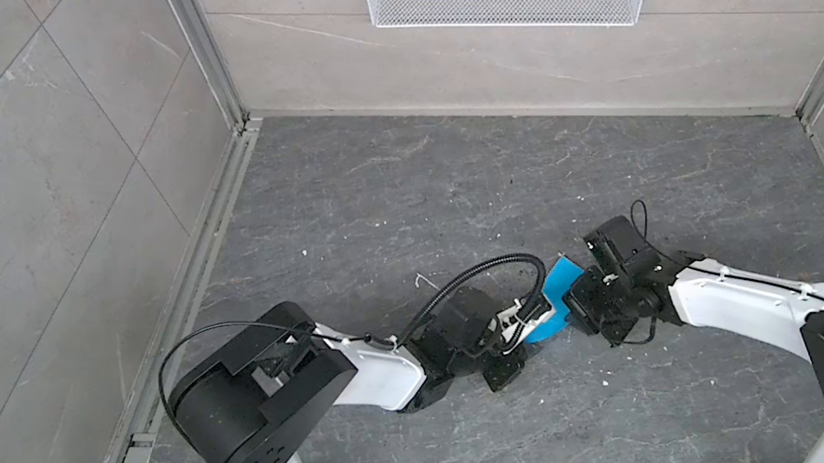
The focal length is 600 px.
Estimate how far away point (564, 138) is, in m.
1.194
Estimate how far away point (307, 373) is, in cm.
48.1
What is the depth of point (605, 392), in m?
0.872
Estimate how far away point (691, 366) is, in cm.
90.1
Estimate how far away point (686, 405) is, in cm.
86.3
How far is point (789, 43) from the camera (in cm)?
114.8
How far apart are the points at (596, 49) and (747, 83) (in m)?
0.337
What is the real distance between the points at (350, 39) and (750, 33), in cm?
75.5
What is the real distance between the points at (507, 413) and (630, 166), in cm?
52.0
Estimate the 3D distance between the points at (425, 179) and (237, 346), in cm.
64.9
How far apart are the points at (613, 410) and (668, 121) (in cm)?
60.6
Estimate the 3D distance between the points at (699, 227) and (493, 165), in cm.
39.3
